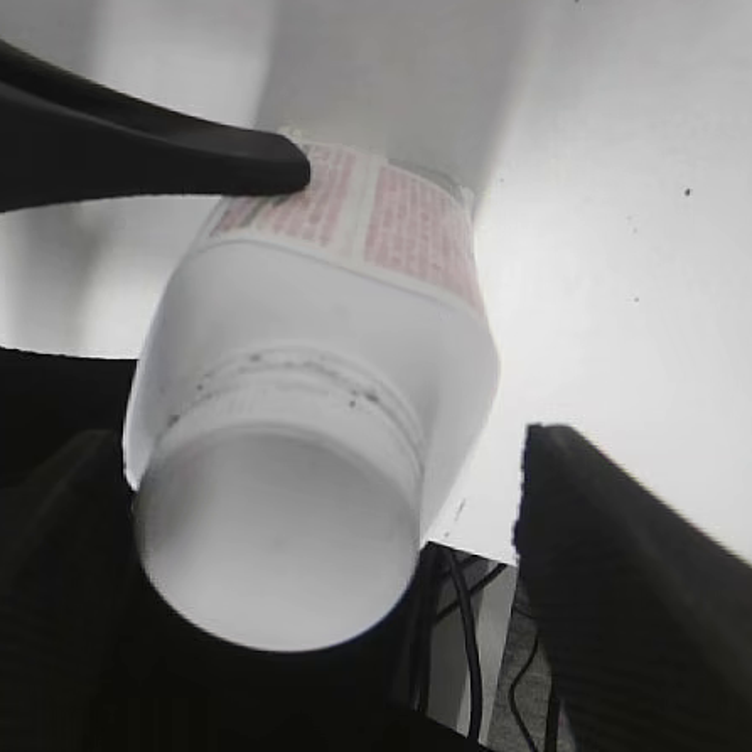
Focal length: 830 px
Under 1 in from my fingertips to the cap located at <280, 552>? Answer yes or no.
Yes

